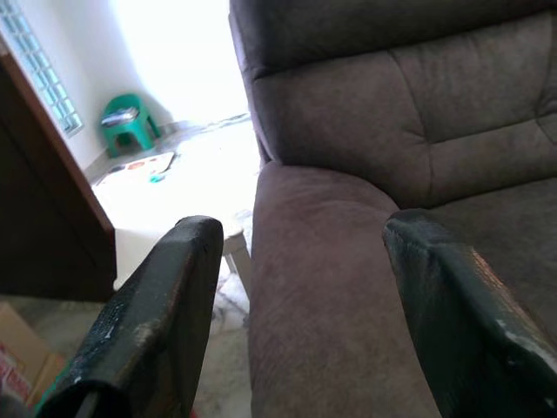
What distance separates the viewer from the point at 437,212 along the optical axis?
697mm

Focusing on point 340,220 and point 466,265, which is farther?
point 340,220

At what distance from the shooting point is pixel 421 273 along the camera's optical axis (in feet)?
0.253

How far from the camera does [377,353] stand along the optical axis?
0.316 meters

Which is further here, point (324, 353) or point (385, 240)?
point (324, 353)

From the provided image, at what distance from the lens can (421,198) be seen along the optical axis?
0.700 meters

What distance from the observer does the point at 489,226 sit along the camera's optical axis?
612 millimetres

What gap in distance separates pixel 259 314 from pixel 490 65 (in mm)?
628

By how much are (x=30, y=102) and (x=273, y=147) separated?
2.133 feet

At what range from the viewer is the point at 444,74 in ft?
2.165

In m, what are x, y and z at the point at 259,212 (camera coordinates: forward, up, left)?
(0.625, -0.013, 0.037)

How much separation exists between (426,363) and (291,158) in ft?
2.084

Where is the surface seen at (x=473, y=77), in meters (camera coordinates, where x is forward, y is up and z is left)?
(0.662, 0.240, -0.365)

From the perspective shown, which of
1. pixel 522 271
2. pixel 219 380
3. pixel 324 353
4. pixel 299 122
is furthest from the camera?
pixel 219 380

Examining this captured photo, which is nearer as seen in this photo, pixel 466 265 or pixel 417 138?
pixel 466 265

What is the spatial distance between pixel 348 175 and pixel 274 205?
0.166 m

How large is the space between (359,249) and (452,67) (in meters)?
0.439

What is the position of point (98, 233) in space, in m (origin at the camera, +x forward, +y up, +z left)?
(1.086, -0.088, 0.561)

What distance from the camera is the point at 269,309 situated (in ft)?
1.319

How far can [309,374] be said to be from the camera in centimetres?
31.1

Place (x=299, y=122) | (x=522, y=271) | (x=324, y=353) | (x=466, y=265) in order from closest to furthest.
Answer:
(x=466, y=265)
(x=324, y=353)
(x=522, y=271)
(x=299, y=122)

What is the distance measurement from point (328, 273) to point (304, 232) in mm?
101

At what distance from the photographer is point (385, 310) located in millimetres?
359
